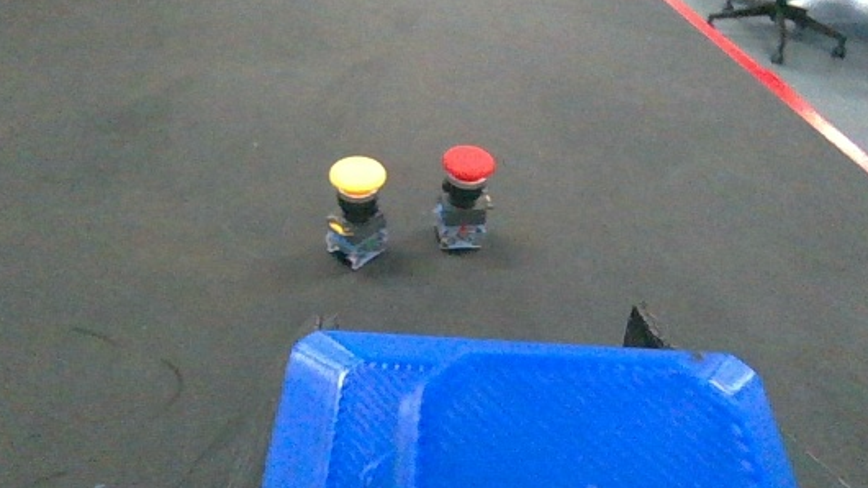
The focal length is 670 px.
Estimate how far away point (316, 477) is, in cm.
6.8
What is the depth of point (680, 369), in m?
0.069
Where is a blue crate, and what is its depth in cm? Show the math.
Position in the image: (426, 454)
Endpoints: (269, 452), (783, 452)
Apparent size = 783 - 269 = 514 px
True size ≈ 5.3 cm
Distance from the camera = focal length × true size / apparent size = 670 × 5.3 / 514 = 6.9 cm
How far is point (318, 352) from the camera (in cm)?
7.6
